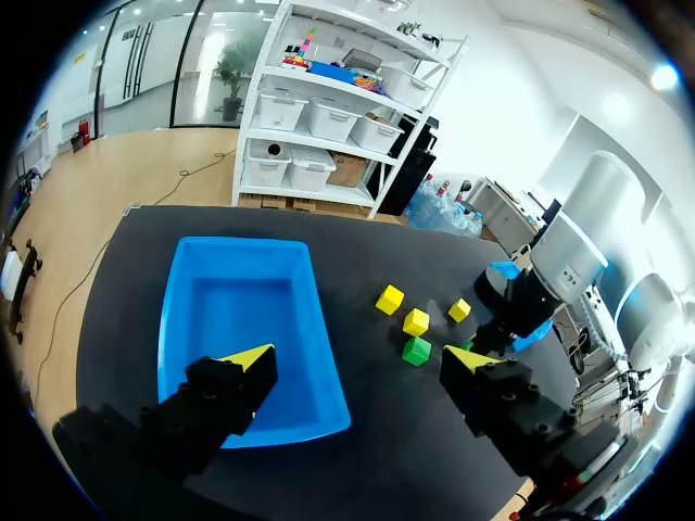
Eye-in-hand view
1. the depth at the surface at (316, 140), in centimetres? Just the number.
125.1
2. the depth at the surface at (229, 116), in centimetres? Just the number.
210.8
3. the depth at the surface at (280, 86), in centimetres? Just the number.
123.9
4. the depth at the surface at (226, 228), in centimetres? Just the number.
34.4
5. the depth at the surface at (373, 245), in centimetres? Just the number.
46.9
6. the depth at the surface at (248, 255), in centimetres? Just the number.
26.8
